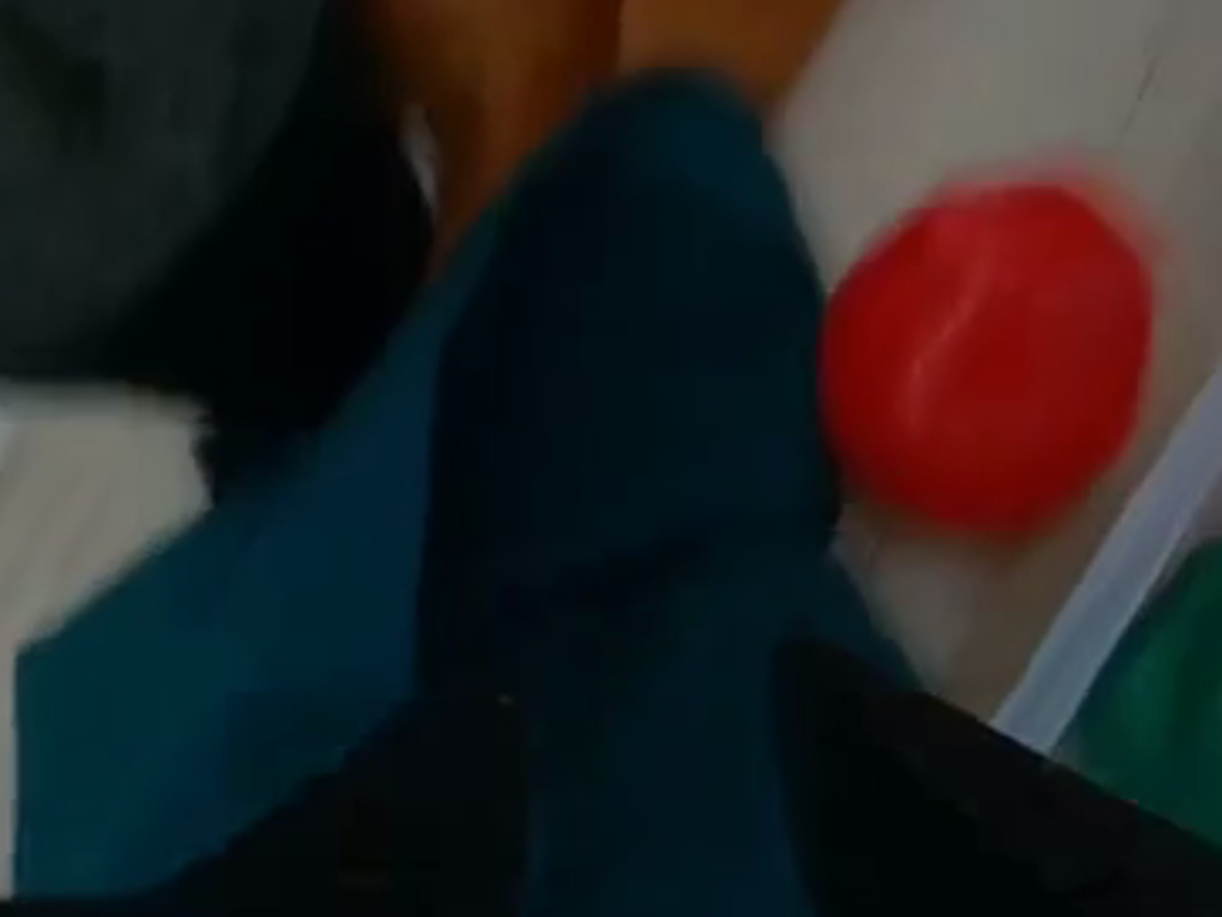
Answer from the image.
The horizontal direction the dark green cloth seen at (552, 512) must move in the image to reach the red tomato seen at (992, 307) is right.
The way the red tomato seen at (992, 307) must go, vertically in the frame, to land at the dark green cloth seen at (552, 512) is down.
